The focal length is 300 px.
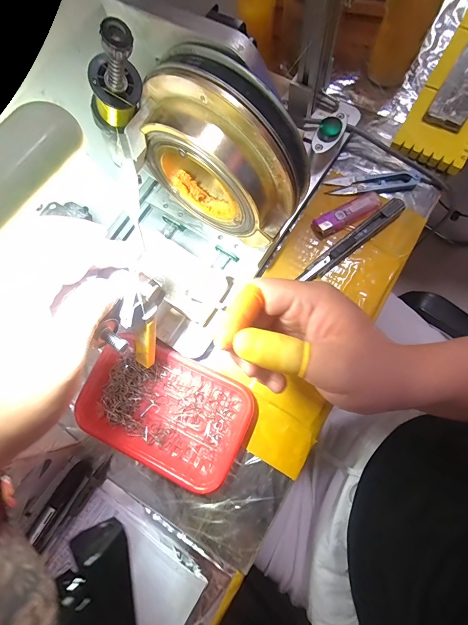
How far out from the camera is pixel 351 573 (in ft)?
1.163

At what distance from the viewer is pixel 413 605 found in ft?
0.896

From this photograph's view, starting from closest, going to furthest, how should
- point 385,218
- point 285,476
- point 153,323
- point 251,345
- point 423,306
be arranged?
point 251,345 < point 153,323 < point 285,476 < point 385,218 < point 423,306

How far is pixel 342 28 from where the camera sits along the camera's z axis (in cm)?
39.8

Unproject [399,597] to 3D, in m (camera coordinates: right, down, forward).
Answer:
(0.159, 0.273, 0.287)

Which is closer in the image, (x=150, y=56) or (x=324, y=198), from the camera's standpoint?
(x=150, y=56)

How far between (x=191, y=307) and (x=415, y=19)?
383 mm

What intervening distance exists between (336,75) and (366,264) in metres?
0.275

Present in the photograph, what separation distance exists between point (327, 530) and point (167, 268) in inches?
14.68

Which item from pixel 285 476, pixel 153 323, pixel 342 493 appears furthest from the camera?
pixel 342 493

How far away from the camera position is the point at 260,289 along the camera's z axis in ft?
0.627

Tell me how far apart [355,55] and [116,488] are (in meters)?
0.629

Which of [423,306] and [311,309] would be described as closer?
[311,309]

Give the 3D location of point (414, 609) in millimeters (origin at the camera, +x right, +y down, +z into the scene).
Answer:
(163, 269, 271)

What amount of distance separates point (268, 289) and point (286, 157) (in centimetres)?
7.5

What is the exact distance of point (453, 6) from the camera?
0.411 m

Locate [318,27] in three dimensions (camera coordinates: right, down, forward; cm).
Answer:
(7.7, -26.2, 27.4)

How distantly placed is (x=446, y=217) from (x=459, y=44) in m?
0.788

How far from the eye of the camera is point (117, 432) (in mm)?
302

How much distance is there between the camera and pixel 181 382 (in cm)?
31.5

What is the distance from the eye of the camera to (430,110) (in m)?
0.352

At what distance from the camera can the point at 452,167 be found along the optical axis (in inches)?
13.45

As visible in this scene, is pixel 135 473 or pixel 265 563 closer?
pixel 135 473
